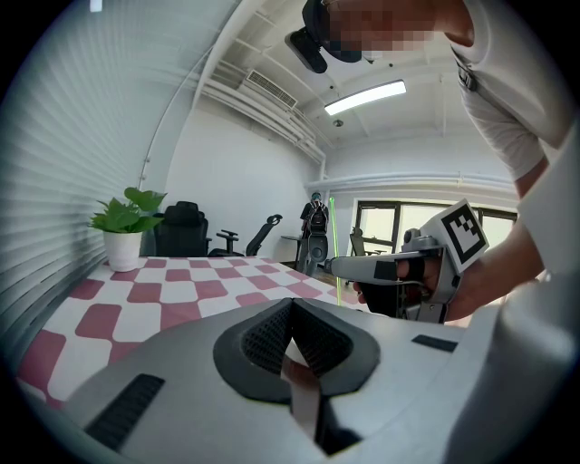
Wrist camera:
Input: Is the spot at (263, 281) more remote from the camera than the spot at (237, 119)? True or false?
Output: False
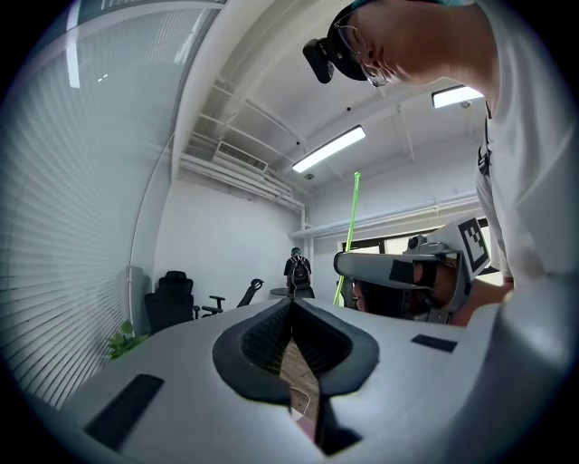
Input: Is the spot at (279, 114) more remote from the camera than the spot at (392, 195)? True or false?
Output: False
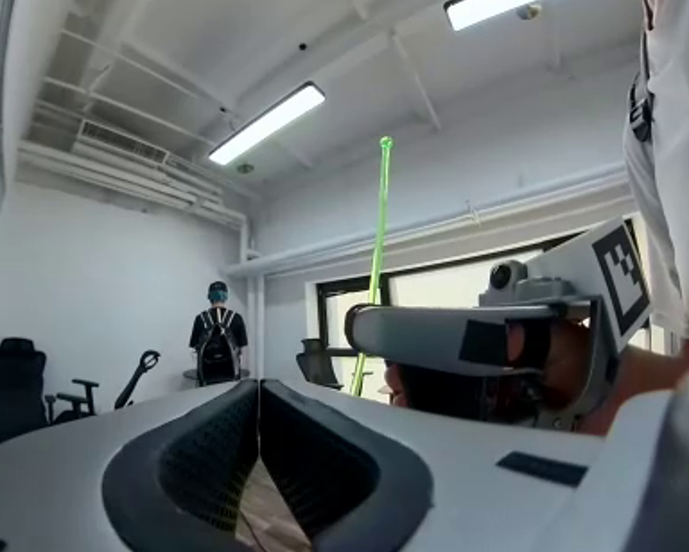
Input: Is the spot at (284, 172) more remote from the camera than the spot at (169, 6)? True or false?
Output: True
